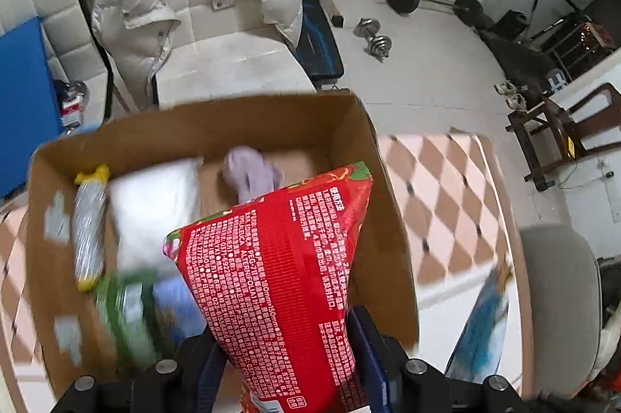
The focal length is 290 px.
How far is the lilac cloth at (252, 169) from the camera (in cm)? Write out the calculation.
Physical size ≈ 4.6 cm
Endpoints: (225, 180), (268, 163)
Size in pixels = sqrt((268 - 225)^2 + (180 - 163)^2) = 46 px
Depth = focal length * physical size / size in pixels = 290 * 4.6 / 46 = 29.0 cm
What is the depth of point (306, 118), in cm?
28.1
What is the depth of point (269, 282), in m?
0.101
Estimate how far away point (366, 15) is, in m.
1.335
